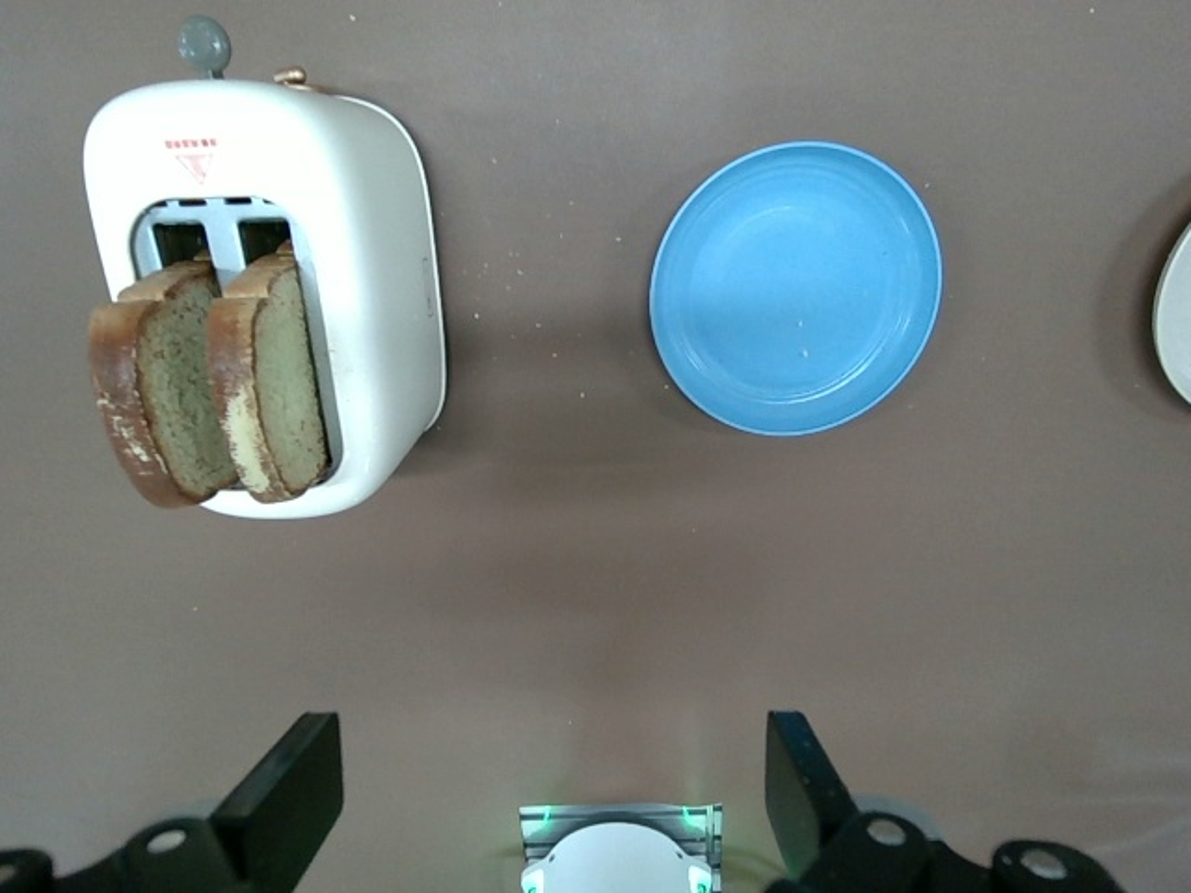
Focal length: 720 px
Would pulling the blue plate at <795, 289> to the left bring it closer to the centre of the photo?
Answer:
yes
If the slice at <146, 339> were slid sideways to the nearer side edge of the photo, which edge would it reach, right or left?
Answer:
left
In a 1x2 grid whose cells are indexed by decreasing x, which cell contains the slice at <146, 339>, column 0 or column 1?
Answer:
column 1
